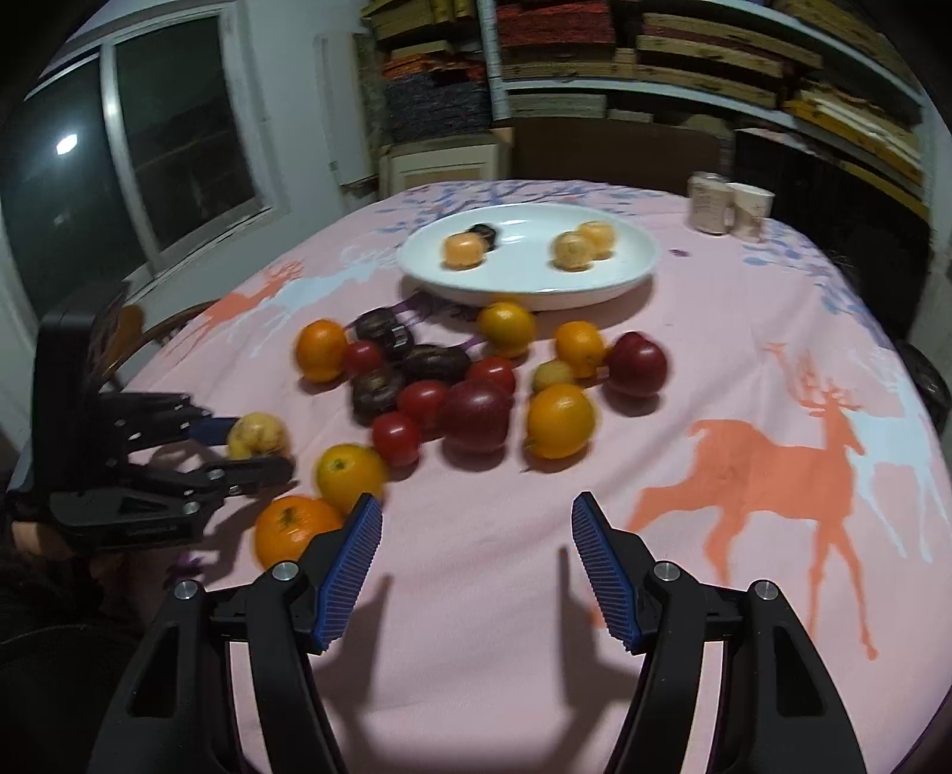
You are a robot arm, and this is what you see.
If the camera were centred on the orange near (292,520) and should pan to centre the plain yellow fruit near (560,420), which pan direction would be an error, right or left?
Answer:
left
Suppose this picture is shown in an ordinary, unmirrored preview. Does the plain yellow fruit near (560,420) appear on the left or right side of the orange near (292,520)?
Answer:
right
